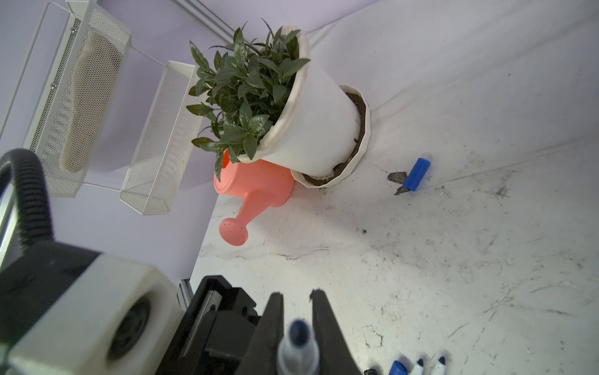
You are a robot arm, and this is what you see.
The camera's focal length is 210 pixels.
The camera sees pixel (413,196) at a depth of 9.4 inches.
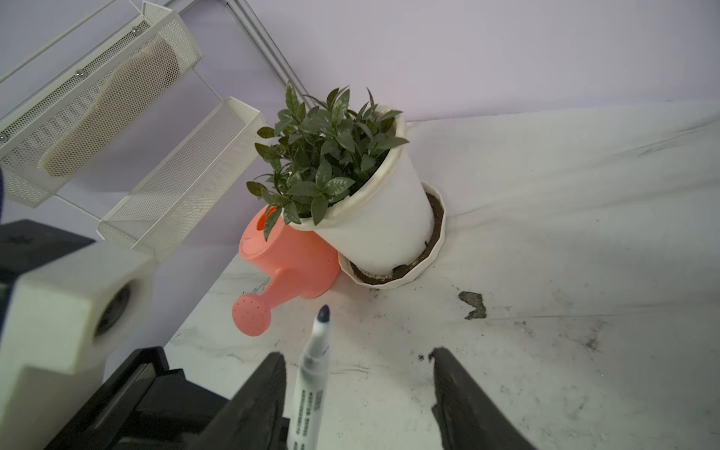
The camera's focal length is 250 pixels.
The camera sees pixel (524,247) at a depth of 10.2 inches.
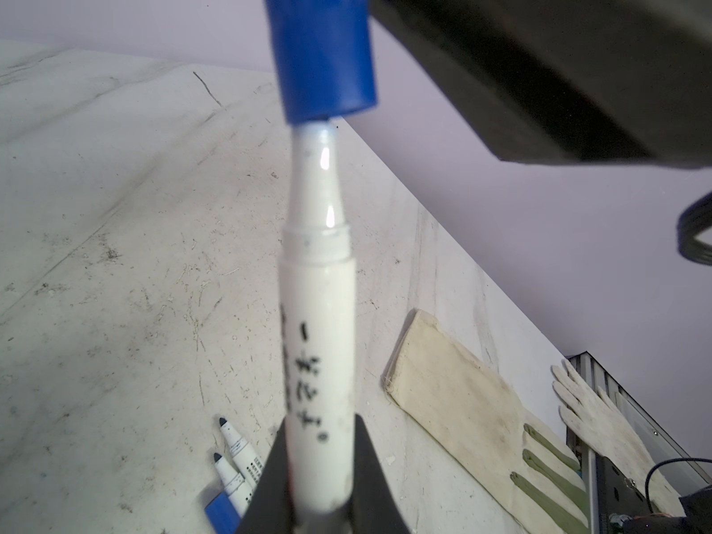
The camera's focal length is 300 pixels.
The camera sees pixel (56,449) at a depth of 5.8 inches.
